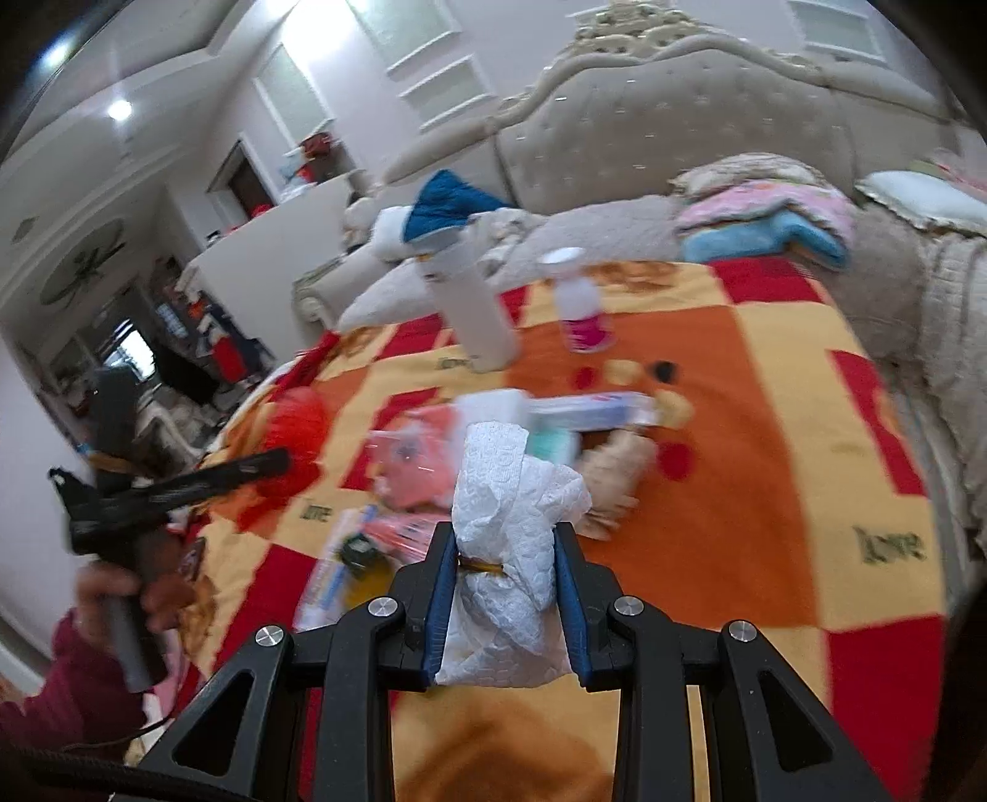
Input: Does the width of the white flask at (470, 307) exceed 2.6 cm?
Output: Yes
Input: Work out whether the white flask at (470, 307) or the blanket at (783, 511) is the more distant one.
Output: The white flask
